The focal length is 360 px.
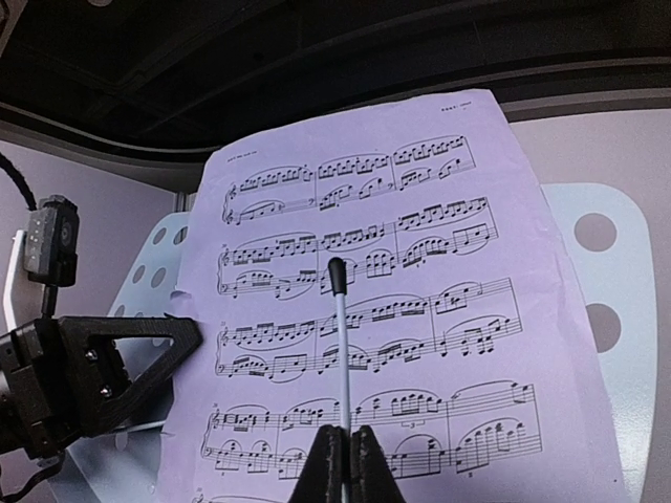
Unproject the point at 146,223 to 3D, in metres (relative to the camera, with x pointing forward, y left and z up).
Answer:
(0.786, 0.479, 0.063)

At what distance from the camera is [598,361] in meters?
0.103

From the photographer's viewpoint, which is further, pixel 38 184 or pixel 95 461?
pixel 38 184

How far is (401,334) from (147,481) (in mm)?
178

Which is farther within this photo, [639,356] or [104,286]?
[104,286]

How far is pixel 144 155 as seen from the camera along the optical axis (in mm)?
2590

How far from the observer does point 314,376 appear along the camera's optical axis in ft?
0.536

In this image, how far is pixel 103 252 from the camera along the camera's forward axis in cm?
68.2

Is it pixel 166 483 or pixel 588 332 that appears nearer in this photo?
pixel 588 332

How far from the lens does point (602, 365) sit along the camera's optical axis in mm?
103

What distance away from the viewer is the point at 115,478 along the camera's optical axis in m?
0.172

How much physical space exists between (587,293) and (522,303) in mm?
29

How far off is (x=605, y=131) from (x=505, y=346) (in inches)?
22.39

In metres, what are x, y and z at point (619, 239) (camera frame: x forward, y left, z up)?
(0.122, -0.121, 0.004)

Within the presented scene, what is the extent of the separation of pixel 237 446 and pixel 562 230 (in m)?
0.185

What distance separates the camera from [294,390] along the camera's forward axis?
0.537ft

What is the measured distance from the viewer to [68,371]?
0.138 m

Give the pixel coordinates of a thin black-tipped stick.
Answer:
(342, 346)
